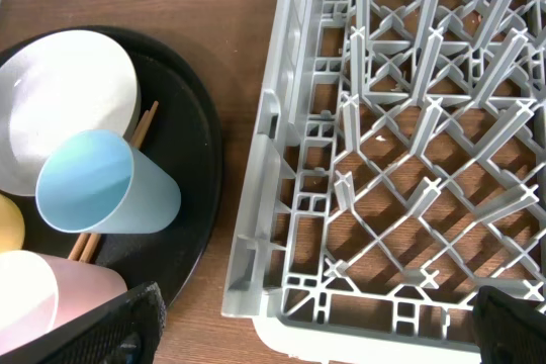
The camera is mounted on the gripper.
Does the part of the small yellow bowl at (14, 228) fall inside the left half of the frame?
yes
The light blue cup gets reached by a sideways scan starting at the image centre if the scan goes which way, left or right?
left
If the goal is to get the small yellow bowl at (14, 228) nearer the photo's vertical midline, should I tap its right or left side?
left
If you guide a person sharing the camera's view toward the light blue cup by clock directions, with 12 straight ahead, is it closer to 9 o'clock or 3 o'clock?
9 o'clock
